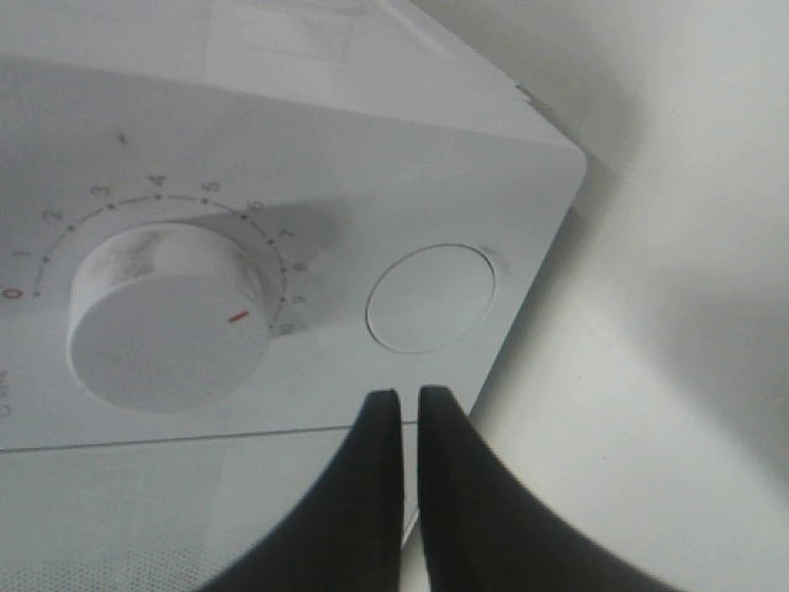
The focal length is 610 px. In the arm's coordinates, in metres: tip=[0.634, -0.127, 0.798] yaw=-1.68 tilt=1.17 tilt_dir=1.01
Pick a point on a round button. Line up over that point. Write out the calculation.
Round button: at (432, 296)
Where the gripper would land: (663, 407)
Offset right in the image ≈ -0.030 m
Offset up in the image ≈ 0.027 m
Image right, in the arm's axes = (cos(yaw), sin(yaw)) = (cos(-1.68), sin(-1.68)) = (-0.109, -0.994)
Image up, in the arm's axes = (-sin(yaw), cos(yaw)) = (0.994, -0.109)
Move = offset right × image right + offset up × image up = -0.030 × (-0.109, -0.994) + 0.027 × (0.994, -0.109) = (0.030, 0.027) m
New position = tip + move = (0.634, -0.127) + (0.030, 0.027) = (0.664, -0.100) m
Length of the move = √(0.030² + 0.027²) = 0.040 m
Lined up before moving (within 0.02 m)? 0.040 ≥ 0.02, so no
